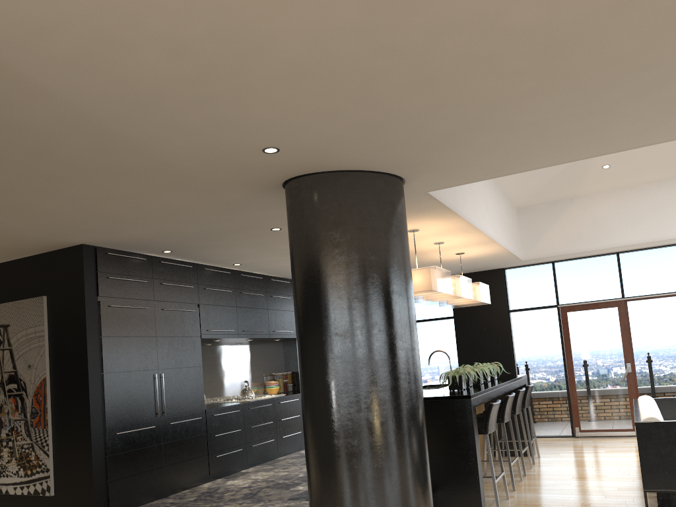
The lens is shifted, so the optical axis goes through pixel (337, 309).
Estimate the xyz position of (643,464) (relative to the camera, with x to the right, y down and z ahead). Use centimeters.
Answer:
(253, 128, 483)

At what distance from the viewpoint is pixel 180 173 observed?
3744 millimetres

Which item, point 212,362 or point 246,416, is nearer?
point 246,416

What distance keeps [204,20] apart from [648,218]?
765 centimetres

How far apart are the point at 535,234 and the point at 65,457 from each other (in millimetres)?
6897

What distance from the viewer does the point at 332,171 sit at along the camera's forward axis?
155 inches

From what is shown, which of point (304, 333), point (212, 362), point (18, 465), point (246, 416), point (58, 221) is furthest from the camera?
point (212, 362)

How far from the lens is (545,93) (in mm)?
2993

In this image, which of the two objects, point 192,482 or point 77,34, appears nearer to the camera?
point 77,34

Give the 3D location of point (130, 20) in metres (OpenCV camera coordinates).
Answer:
(-0.75, -1.04, 2.09)

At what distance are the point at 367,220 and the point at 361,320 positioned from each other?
687 millimetres

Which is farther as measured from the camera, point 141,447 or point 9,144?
point 141,447

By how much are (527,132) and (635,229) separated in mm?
5527

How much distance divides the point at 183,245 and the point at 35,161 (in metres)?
2.51

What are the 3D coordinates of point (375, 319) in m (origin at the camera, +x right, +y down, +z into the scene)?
(0.25, 0.07, 3.90)

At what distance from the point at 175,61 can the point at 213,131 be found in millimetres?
739

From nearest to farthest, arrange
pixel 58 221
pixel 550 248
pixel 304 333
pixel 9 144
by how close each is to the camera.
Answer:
pixel 9 144 → pixel 304 333 → pixel 58 221 → pixel 550 248

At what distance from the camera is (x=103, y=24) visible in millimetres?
2106

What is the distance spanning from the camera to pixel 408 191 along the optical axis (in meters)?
4.57

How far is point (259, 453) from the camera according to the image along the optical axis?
748 centimetres

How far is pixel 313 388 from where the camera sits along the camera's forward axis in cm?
387

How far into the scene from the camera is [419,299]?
6247 mm

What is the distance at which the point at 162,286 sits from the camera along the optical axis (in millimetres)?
6246
